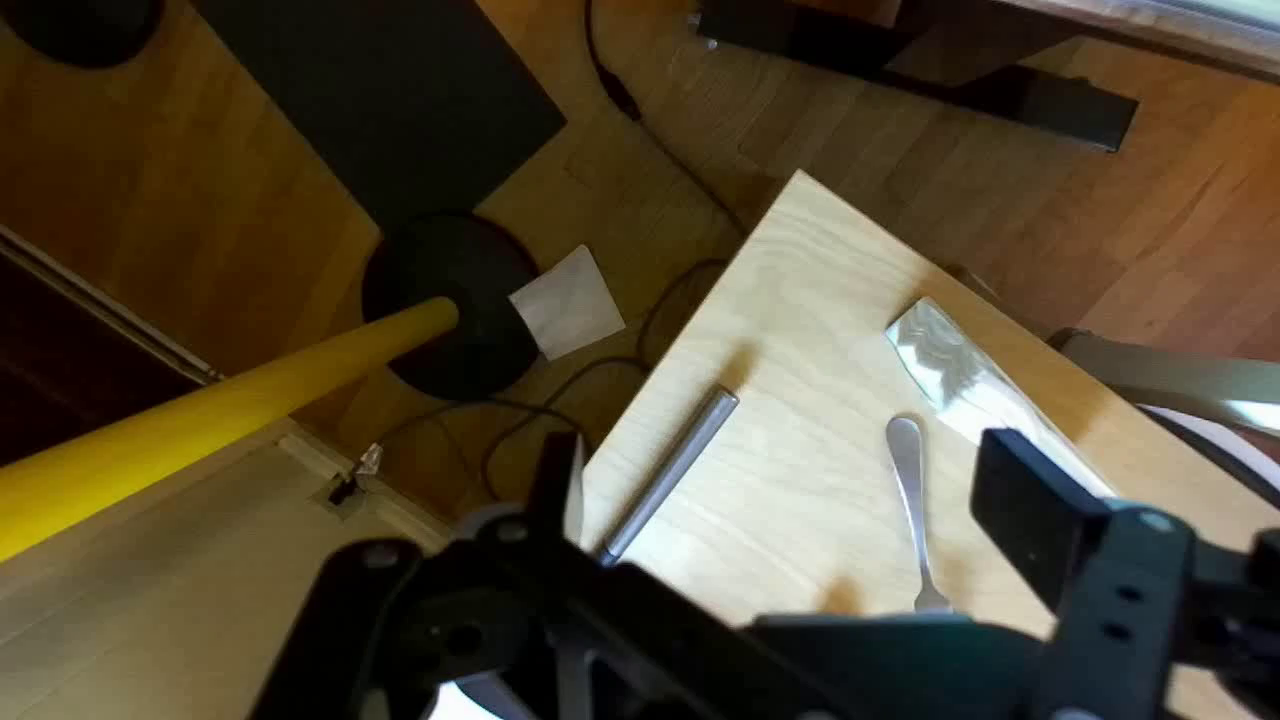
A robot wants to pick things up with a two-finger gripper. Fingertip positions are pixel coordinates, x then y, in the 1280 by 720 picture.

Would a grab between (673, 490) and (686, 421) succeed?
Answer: No

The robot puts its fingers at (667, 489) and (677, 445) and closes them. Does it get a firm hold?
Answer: No

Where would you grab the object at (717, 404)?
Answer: [[652, 454], [692, 481]]

